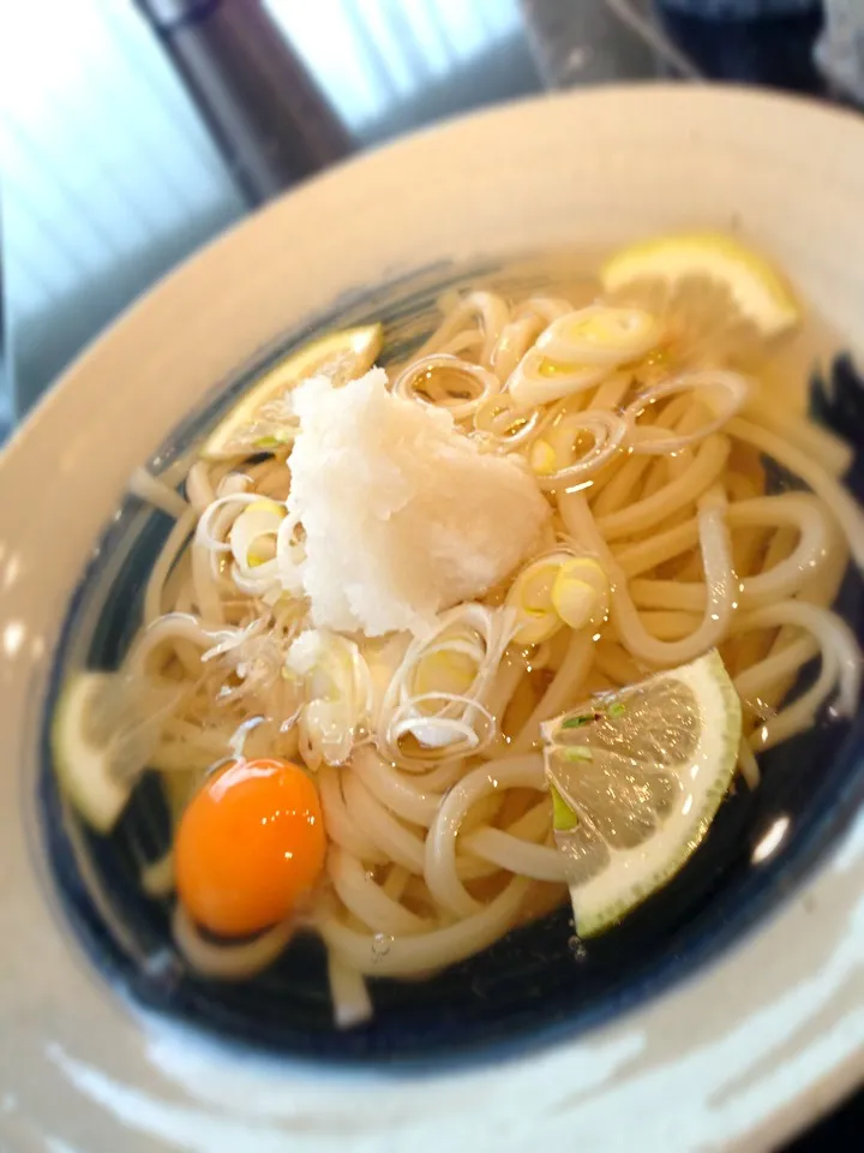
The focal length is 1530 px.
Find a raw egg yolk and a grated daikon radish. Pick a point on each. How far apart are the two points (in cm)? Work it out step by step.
Raw egg yolk: at (250, 847), depth ≈ 26.3 cm
Grated daikon radish: at (401, 508), depth ≈ 27.4 cm
Offset in the image plane ≈ 6.4 cm
Depth offset = 27.4 − 26.3 = 1.1 cm
Distance = √(offset in the image plane² + depth offset²) = √(6.4² + 1.1²) = 6.5 cm
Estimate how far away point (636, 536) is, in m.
0.297
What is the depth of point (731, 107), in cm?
31.3
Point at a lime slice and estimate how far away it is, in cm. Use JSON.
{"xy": [639, 784], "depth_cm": 24.7}
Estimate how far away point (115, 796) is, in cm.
28.7
